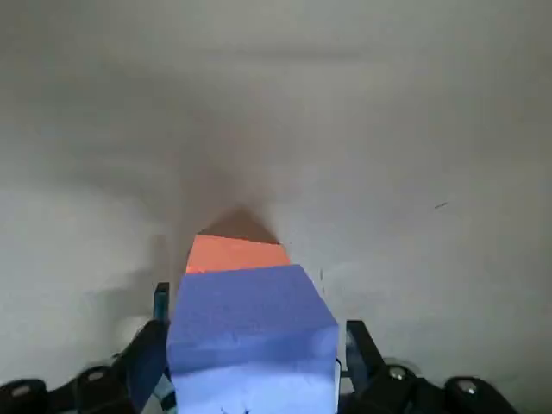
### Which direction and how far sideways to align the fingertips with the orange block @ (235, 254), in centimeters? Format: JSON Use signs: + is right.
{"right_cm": -1.6}

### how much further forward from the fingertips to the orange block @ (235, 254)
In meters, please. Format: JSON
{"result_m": 0.048}

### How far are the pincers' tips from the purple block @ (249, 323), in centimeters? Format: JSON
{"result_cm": 4.0}

